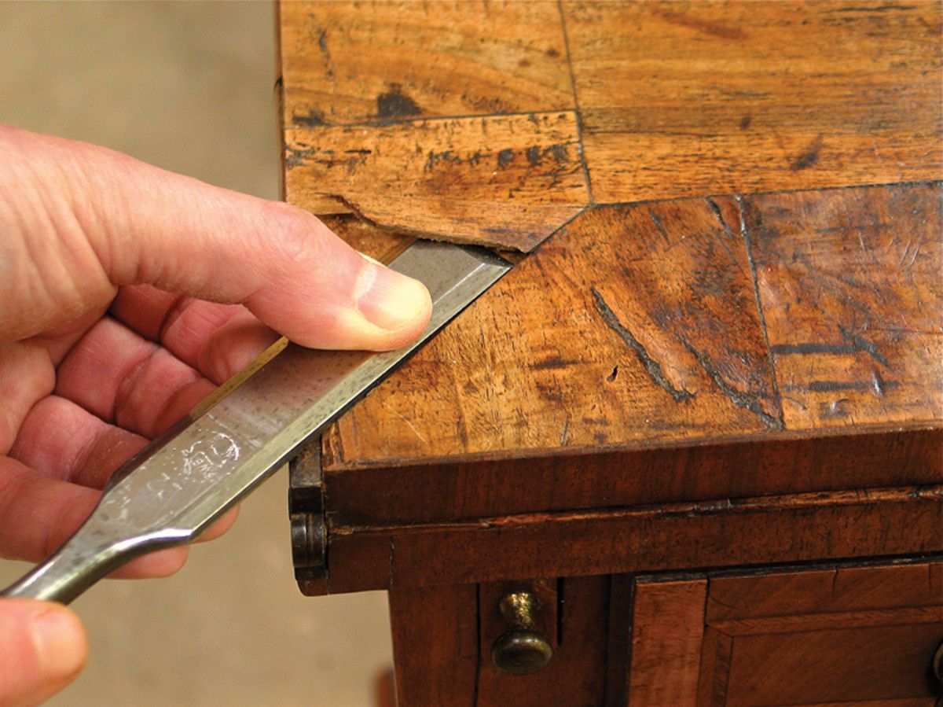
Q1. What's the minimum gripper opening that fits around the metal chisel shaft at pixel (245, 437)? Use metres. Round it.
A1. 0.02

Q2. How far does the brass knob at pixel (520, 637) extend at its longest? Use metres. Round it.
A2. 0.02

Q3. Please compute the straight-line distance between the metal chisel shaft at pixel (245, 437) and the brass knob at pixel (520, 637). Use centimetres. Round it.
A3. 9

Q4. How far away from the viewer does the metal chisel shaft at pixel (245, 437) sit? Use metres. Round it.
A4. 0.38

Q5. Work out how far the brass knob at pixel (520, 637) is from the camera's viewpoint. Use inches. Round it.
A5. 16

